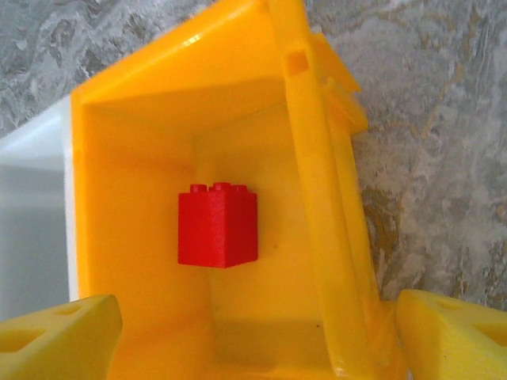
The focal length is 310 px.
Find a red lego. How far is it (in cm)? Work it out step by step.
Pixel: (217, 217)
Edge pixels: (218, 183), (218, 267)
Size in pixels = 267 - 183 = 84 px
Real size ≈ 4.3 cm
Depth = focal length · real size / size in pixels = 310 · 4.3 / 84 = 15.9 cm
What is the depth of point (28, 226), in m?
0.223
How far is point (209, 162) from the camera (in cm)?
19.5
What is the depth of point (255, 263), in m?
0.178
